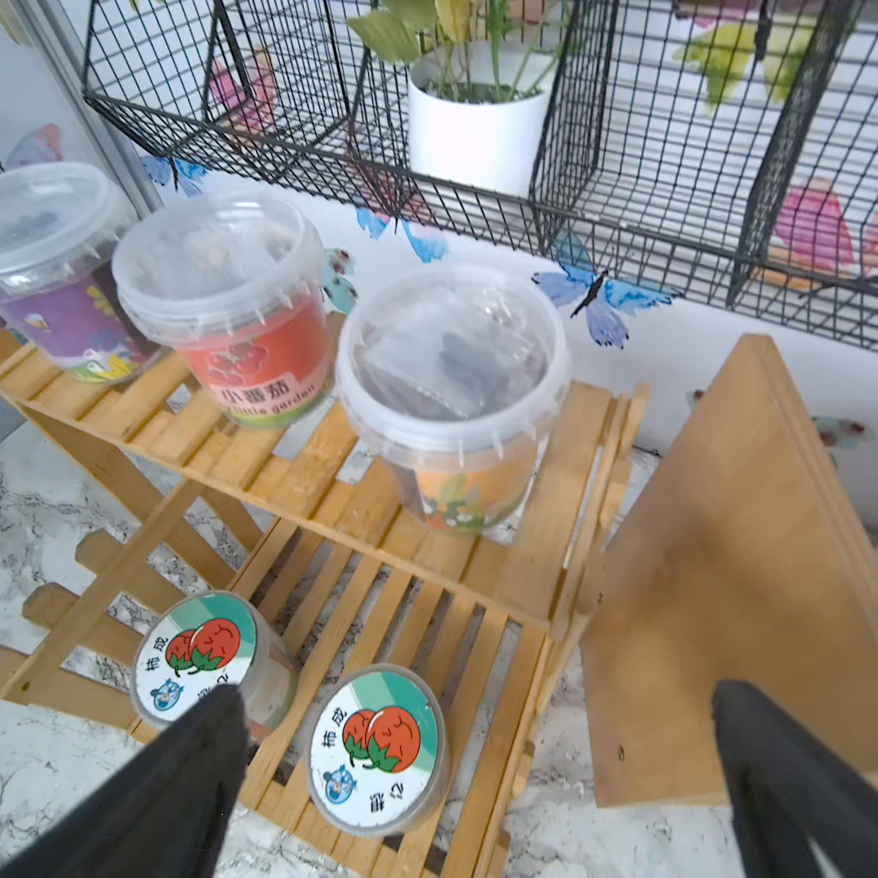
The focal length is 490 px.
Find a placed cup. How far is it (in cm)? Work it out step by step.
Pixel: (218, 266)
Endpoints: (183, 357), (313, 227)
Span in pixels = √((313 − 183)² + (357 − 227)²) = 184 px
Real span ≈ 6.1 cm
Distance from the camera = focal length × real span / span in pixels = 490 × 6.1 / 184 = 16.2 cm
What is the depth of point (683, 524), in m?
0.254
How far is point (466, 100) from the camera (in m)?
0.283
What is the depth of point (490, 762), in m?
0.364
